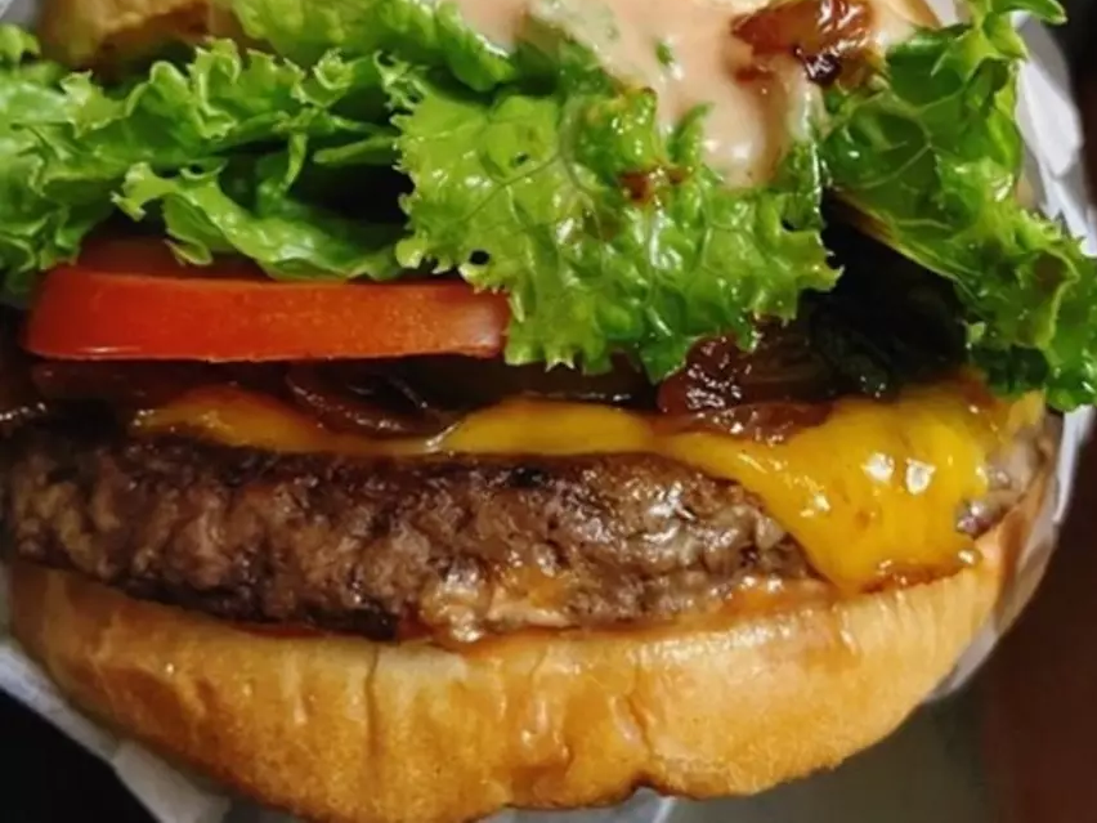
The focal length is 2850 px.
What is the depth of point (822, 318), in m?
0.304
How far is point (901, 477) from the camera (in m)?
0.289
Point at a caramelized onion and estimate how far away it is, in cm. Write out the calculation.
Position in the image: (813, 34)
Edges: (733, 26), (871, 40)
Size in the image = √((871 − 733)² + (40 − 26)²) = 139 px
True size ≈ 1.4 cm
Depth = focal length × true size ÷ size in the image = 2850 × 1.4 ÷ 139 = 28.7 cm
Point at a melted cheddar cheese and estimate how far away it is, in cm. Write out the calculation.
Position in the image: (800, 479)
Edges: (143, 415), (986, 486)
Size in the image = √((986 − 143)² + (486 − 415)²) = 846 px
True size ≈ 8.5 cm
Depth = focal length × true size ÷ size in the image = 2850 × 8.5 ÷ 846 = 28.6 cm
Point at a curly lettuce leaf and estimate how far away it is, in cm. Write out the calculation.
Position in the image: (599, 227)
Edges: (406, 161), (823, 289)
Size in the image = √((823 − 406)² + (289 − 161)²) = 436 px
True size ≈ 4.2 cm
Depth = focal length × true size ÷ size in the image = 2850 × 4.2 ÷ 436 = 27.5 cm
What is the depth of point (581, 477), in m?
0.278
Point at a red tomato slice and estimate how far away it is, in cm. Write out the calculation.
Position in the image: (249, 314)
Edges: (32, 303), (507, 322)
Size in the image = √((507 − 32)² + (322 − 303)²) = 475 px
True size ≈ 4.6 cm
Depth = focal length × true size ÷ size in the image = 2850 × 4.6 ÷ 475 = 27.6 cm
